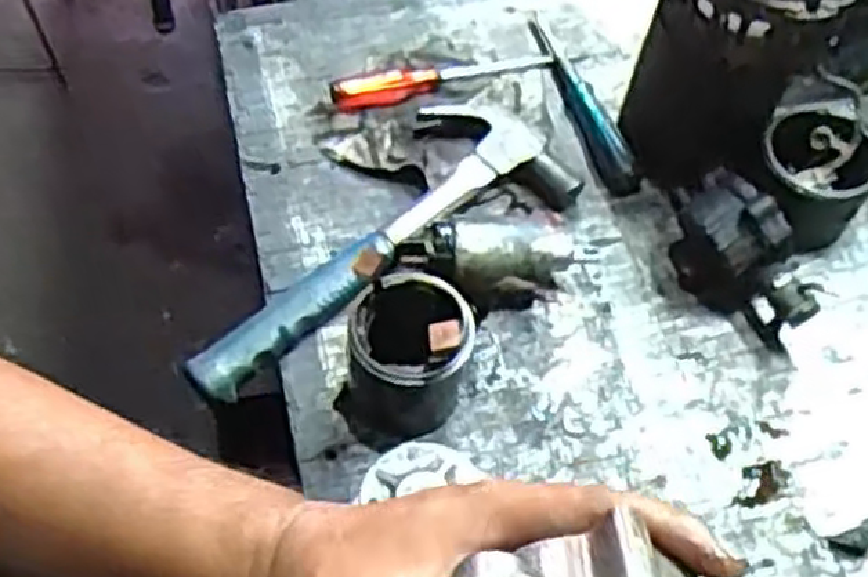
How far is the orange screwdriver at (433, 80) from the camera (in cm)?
84.2
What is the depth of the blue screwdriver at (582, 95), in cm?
84.9
